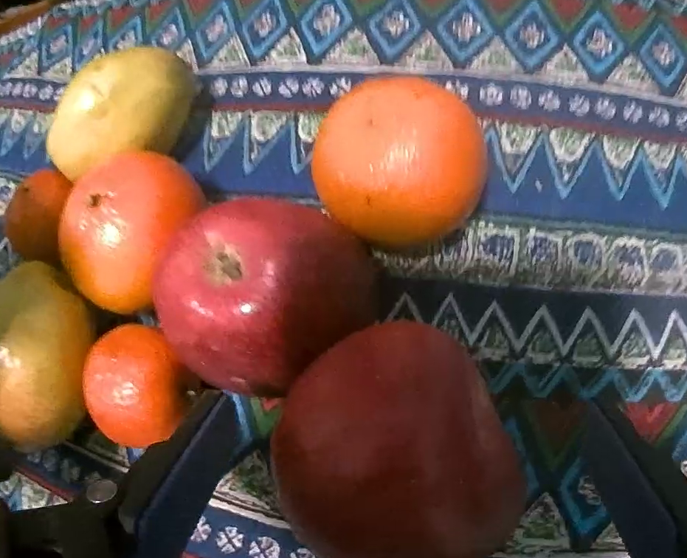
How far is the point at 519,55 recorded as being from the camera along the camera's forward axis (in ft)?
0.644

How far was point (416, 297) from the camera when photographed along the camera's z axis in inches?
6.93

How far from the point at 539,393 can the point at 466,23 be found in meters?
0.184

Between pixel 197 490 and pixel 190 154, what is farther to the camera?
pixel 190 154

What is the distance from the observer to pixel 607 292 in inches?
6.17

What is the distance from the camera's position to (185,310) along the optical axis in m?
0.133

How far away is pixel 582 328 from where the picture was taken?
0.155 meters

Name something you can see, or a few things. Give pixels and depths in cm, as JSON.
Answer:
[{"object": "dark red apple", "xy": [398, 449], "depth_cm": 9.2}]

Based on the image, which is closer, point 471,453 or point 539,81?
point 471,453

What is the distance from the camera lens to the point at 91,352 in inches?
5.93

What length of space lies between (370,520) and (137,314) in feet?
0.456

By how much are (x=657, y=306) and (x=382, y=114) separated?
0.423 feet

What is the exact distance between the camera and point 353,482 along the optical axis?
92 mm

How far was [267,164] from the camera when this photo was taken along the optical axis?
8.28 inches

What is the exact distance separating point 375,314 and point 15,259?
0.711 feet

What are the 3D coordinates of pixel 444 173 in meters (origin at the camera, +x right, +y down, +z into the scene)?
(0.032, -0.034, 0.140)

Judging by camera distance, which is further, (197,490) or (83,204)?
(83,204)

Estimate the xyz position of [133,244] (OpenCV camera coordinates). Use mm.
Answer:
(-77, -12, 154)
